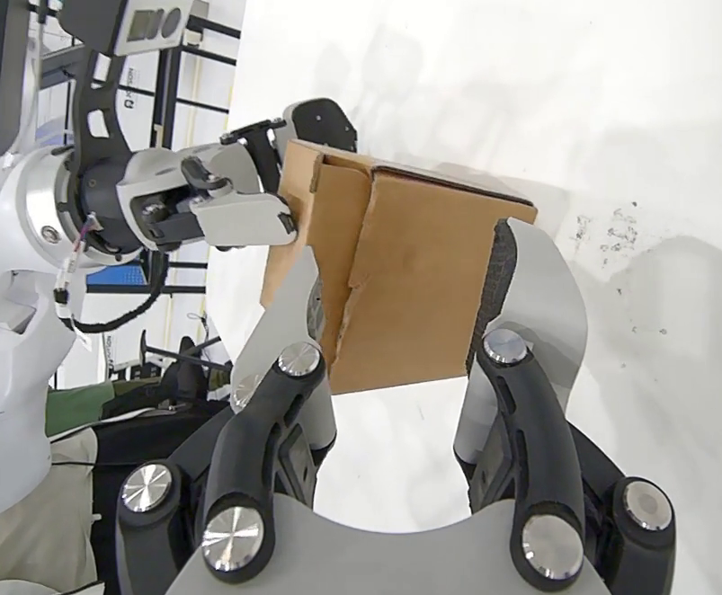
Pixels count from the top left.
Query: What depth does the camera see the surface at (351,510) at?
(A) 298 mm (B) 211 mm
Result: A
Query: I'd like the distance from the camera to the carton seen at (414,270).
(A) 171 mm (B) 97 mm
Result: A
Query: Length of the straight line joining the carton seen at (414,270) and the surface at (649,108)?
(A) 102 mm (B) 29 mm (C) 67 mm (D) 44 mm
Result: A
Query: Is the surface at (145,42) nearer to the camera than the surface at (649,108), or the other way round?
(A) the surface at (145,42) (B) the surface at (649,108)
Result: B
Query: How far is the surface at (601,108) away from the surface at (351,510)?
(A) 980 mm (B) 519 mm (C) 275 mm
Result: C
